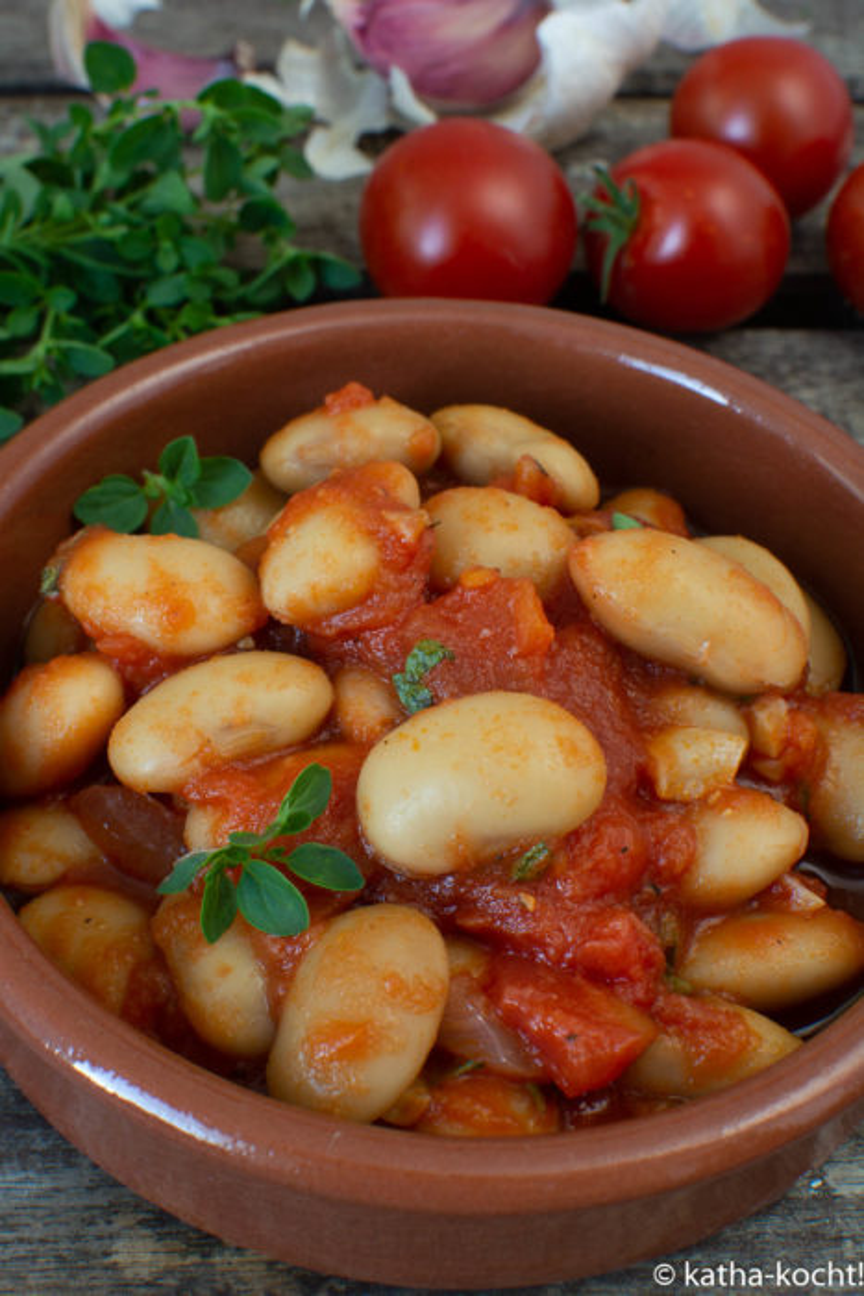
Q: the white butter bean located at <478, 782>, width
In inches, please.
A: 0.7in
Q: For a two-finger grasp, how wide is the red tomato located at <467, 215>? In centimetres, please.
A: 3.0cm
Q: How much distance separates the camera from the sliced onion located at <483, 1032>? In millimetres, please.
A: 233mm
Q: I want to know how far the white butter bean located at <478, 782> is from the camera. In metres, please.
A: 0.229m
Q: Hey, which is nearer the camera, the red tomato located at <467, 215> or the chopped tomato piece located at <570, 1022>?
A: the chopped tomato piece
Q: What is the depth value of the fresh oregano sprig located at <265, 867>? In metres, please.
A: 0.226m
